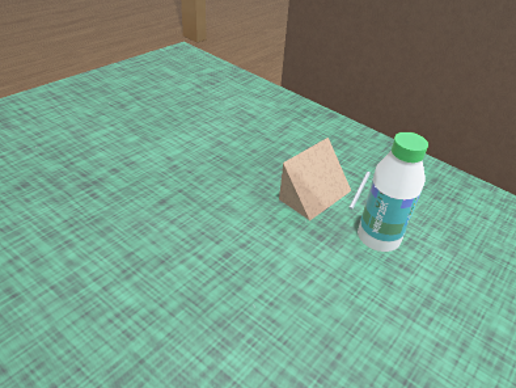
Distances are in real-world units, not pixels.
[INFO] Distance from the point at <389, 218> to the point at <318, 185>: 100 millimetres
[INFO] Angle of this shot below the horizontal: 40 degrees
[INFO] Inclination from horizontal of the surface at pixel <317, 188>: 48 degrees
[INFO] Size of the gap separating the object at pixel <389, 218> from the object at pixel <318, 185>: 42 millimetres
